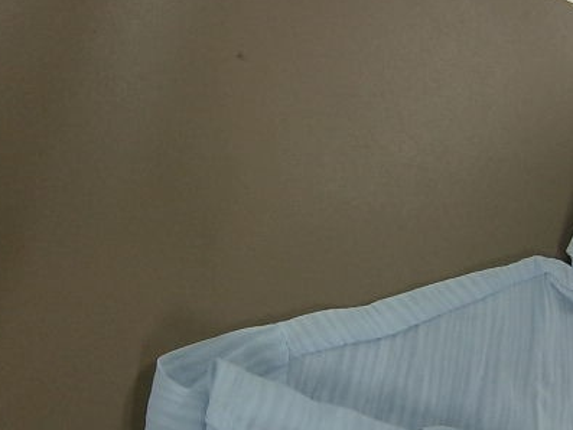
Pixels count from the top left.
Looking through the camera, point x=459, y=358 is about 29.7cm away.
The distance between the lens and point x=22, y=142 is 26.2cm.
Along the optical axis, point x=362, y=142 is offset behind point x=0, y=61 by 4.3cm.
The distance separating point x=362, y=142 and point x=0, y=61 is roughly 15.5cm.
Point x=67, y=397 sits 24.5cm from the camera.
